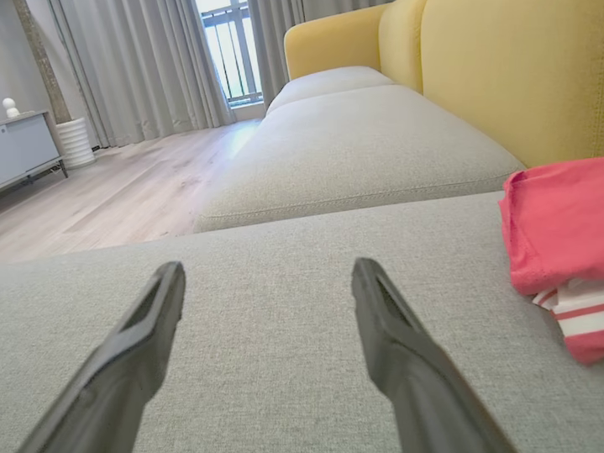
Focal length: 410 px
Query: I'd like to know which is nearer the camera: pixel (545, 392) or pixel (372, 190).
Result: pixel (545, 392)
Query: Is the separation between pixel (244, 9) and the camera under 9 feet?
Result: no
Query: does pixel (280, 30) sit further than 9 feet away from the lens
Result: yes
Query: Given pixel (29, 74) and pixel (499, 7), return the one farther from the camera.
Result: pixel (29, 74)
Query: distance camera pixel (430, 15)
Result: around 4.4 feet
